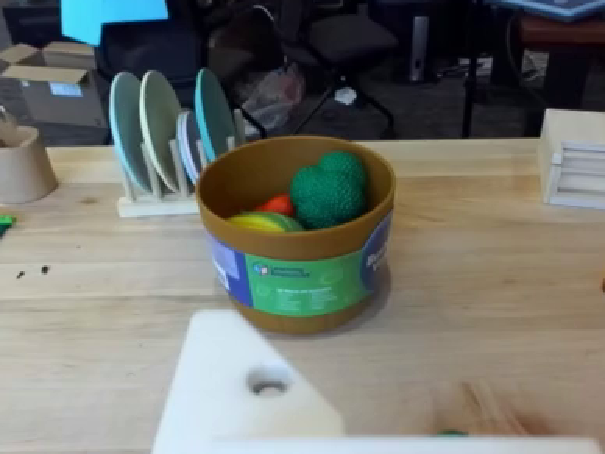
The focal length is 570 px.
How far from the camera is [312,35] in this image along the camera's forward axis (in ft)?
8.02

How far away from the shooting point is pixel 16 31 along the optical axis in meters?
3.18

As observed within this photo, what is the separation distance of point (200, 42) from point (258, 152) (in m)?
1.61

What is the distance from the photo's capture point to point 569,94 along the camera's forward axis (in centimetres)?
149.6

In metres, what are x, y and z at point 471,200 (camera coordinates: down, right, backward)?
(-0.026, 0.165, -0.544)

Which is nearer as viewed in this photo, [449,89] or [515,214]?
[515,214]

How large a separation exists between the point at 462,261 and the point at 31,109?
2967 millimetres

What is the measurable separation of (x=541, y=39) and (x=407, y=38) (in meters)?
1.90

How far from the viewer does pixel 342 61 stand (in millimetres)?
2378

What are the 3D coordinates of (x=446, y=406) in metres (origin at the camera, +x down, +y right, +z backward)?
(0.112, 0.091, -0.348)

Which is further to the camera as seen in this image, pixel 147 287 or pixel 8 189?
pixel 8 189

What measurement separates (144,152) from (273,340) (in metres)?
0.22

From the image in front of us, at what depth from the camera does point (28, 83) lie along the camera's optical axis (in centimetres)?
287.6

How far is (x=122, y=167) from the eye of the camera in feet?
1.69

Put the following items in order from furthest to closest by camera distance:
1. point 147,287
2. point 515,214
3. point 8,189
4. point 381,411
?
point 8,189 > point 515,214 > point 147,287 > point 381,411

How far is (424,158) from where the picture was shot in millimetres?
623

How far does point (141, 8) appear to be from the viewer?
1734mm

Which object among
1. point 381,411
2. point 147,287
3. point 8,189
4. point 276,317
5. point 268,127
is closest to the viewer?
point 381,411

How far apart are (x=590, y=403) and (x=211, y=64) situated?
2.03 metres

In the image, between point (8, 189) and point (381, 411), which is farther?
point (8, 189)

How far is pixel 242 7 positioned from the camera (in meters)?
2.89

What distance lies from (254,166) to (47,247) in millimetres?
211

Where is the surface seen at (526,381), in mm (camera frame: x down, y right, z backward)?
(101, 146, -359)
